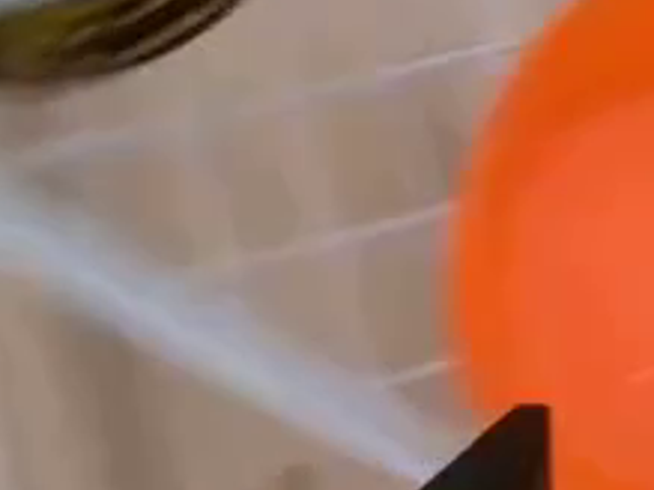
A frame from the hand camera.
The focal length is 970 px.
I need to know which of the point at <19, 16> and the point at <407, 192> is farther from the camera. The point at <407, 192> is the farther one.
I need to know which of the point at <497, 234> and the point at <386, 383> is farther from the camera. The point at <386, 383> is the farther one.
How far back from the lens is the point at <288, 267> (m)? Close to 0.379 m.
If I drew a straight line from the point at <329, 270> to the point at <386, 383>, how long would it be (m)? Somewhere around 0.048 m.
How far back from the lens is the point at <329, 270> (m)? The point at <329, 270> sits about 0.377 m away.
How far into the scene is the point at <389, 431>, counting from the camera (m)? 0.369 m.
